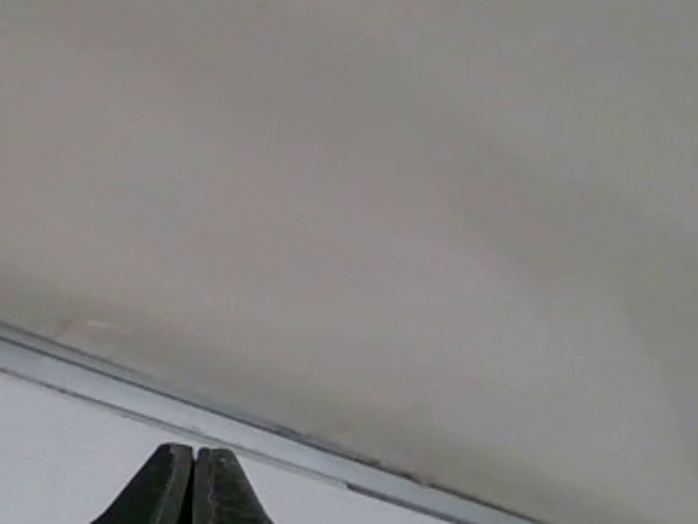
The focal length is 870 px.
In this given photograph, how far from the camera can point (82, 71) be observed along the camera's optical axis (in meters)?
0.422

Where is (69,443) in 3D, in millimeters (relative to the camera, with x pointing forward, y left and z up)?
(524, 177, -114)

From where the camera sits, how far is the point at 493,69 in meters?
0.443

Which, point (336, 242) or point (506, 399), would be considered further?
point (506, 399)

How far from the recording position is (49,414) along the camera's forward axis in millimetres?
528

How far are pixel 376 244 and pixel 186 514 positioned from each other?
1.386 ft

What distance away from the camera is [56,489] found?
0.499 m

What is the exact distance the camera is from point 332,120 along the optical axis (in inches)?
17.96

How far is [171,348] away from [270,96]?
0.215m

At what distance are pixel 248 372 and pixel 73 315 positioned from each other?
0.131 metres

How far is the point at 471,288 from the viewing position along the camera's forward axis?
1.839 ft

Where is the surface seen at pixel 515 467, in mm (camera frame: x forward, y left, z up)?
(726, -137, -171)

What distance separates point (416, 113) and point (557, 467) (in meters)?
0.390

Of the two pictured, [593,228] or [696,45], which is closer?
[696,45]

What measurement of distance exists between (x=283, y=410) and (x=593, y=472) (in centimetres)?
27.6

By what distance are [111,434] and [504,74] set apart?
32.4cm

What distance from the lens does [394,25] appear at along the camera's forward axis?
0.421 m

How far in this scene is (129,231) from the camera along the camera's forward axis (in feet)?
1.643

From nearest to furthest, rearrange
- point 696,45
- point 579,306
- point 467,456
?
1. point 696,45
2. point 579,306
3. point 467,456

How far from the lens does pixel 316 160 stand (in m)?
0.475

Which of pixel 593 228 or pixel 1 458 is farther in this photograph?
pixel 593 228

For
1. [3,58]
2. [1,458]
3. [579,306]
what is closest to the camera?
[3,58]

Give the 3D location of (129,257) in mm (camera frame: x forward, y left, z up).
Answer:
(518, 134, 3)
